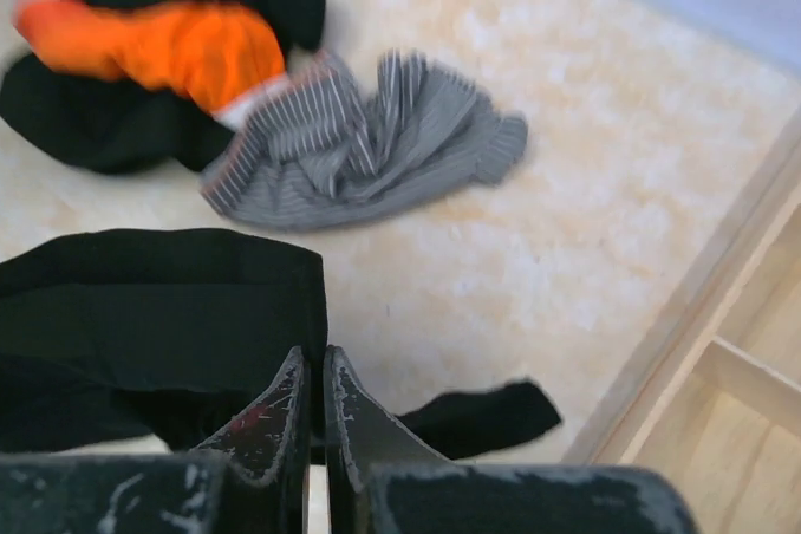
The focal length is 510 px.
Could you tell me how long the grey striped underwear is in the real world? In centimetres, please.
approximately 22.1 cm
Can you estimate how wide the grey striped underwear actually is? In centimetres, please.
approximately 10.5 cm
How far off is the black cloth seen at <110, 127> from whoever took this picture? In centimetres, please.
approximately 41.7 cm
